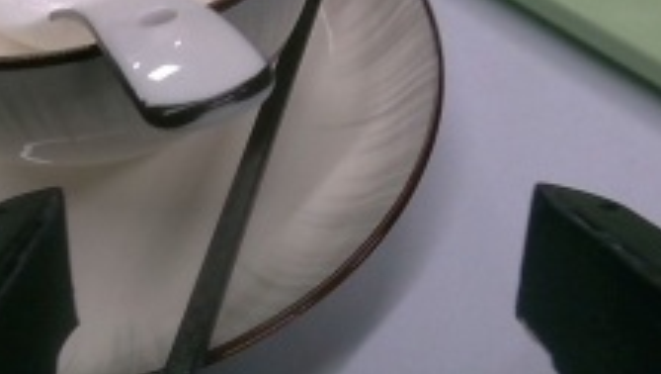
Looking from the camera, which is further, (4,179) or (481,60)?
(481,60)

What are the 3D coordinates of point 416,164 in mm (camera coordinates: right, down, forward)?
(18, -5, 143)

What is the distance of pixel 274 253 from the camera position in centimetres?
15.0

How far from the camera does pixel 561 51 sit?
215mm

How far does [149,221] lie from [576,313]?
0.10 metres

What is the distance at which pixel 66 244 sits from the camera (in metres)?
0.09

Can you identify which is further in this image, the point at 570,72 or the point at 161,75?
the point at 570,72

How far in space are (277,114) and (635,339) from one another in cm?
11.3

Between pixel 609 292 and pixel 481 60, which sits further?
pixel 481 60

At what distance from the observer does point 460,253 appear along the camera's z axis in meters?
0.17

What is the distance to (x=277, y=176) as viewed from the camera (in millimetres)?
166

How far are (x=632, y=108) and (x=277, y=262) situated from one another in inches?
4.84

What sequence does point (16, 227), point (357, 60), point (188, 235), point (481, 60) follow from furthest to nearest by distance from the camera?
point (481, 60) → point (357, 60) → point (188, 235) → point (16, 227)

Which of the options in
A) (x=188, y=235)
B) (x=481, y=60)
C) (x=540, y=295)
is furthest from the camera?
(x=481, y=60)

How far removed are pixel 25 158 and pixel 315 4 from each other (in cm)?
10.3

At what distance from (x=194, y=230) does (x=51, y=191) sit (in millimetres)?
72

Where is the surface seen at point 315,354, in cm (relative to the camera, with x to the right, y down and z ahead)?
(-0.4, 3.9, 15.0)

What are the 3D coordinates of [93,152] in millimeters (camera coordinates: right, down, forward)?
(-47, -7, 122)

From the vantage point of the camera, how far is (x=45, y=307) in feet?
0.26

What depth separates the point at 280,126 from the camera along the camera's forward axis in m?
0.17

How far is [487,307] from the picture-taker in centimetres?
16.3

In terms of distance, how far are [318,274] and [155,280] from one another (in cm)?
4.1

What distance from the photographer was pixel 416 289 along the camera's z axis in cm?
16.3
